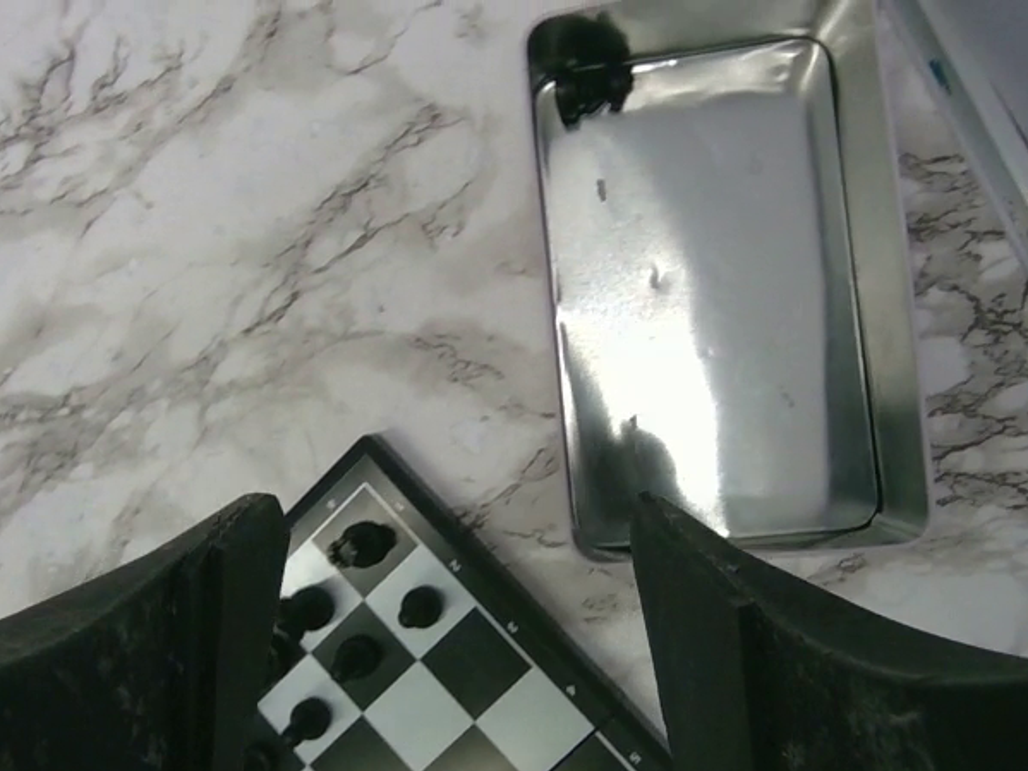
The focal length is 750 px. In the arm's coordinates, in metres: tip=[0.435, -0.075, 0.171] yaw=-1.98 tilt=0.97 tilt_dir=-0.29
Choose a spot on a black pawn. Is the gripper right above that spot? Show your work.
Black pawn: pixel (357, 550)
Where the gripper would land: (535, 496)
Error right in the picture ≈ -0.068 m
Error up in the picture ≈ -0.020 m
Picture right, in the arm's axes = (cos(yaw), sin(yaw)) = (cos(-1.98), sin(-1.98)) = (-0.398, -0.917)
Picture up, in the arm's axes = (-sin(yaw), cos(yaw)) = (0.917, -0.398)
Move = error right · picture right + error up · picture up = -0.068 · (-0.398, -0.917) + (-0.020) · (0.917, -0.398) = (0.009, 0.070) m
Target = tip + move = (0.435, -0.075) + (0.009, 0.070) = (0.444, -0.005) m
Length of the move = √(0.009² + 0.070²) = 0.071 m
Lined up (within 0.02 m)? 0.071 ≥ 0.02, so no
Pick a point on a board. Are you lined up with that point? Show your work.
Board: pixel (479, 730)
Where the gripper would land: (535, 496)
Error right in the picture ≈ -0.021 m
Error up in the picture ≈ -0.089 m
Picture right, in the arm's axes = (cos(yaw), sin(yaw)) = (cos(-1.98), sin(-1.98)) = (-0.398, -0.917)
Picture up, in the arm's axes = (-sin(yaw), cos(yaw)) = (0.917, -0.398)
Move = error right · picture right + error up · picture up = -0.021 · (-0.398, -0.917) + (-0.089) · (0.917, -0.398) = (-0.073, 0.055) m
Target = tip + move = (0.435, -0.075) + (-0.073, 0.055) = (0.362, -0.020) m
Length of the move = √((-0.073)² + 0.055²) = 0.091 m
Lined up (within 0.02 m)? 0.091 ≥ 0.02, so no
